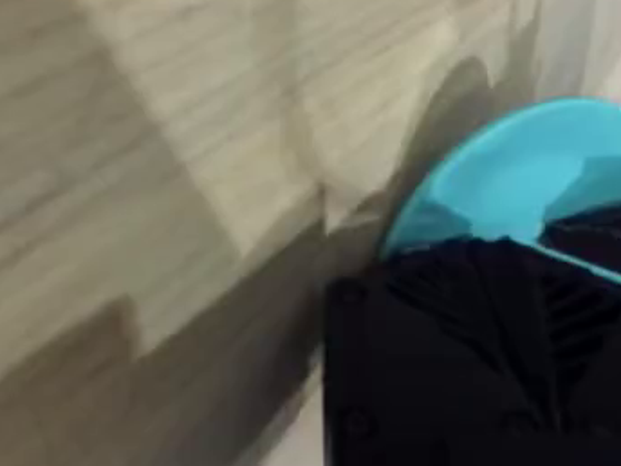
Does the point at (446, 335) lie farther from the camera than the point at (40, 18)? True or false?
true
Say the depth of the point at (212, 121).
10.5 centimeters
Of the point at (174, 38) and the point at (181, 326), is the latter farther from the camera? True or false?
true
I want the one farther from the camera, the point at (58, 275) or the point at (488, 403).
the point at (488, 403)
